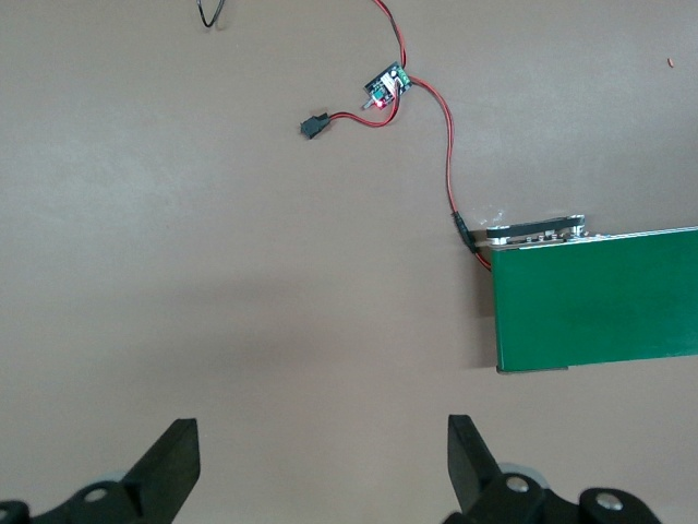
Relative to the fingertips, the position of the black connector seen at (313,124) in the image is higher.
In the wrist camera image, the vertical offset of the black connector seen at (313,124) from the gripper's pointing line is 20.7 cm up.
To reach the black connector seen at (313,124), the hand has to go left.
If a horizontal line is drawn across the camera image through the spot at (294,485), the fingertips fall above it.
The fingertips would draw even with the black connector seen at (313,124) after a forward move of 38.5 cm.
